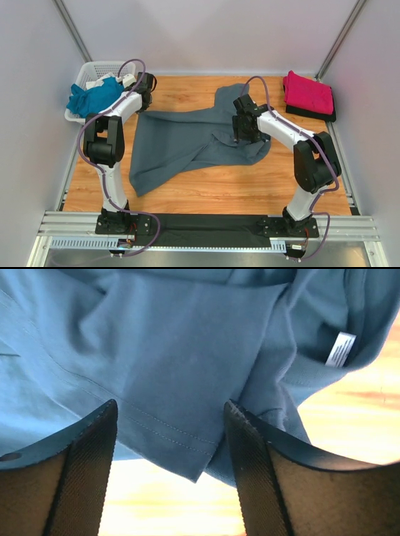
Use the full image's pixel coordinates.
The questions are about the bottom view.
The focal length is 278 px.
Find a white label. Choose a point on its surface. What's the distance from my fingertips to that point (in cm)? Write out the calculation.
Where the fingertips would meet: at (170, 406), depth ≈ 14.9 cm
White label: at (340, 348), depth ≈ 16.9 cm
Forward = object depth - fingertip depth = 16.9 - 14.9 = 2.0 cm
Right of the fingertips ≈ 10.5 cm
Down from the fingertips ≈ -3.3 cm
Total distance = √(forward² + right² + down²) = √(2.0² + 10.5² + (-3.3)²) = 11.2 cm
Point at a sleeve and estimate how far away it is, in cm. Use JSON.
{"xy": [183, 362], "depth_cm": 16.5}
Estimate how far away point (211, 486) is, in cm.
25.9
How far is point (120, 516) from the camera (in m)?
0.28
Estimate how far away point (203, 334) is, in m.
0.16
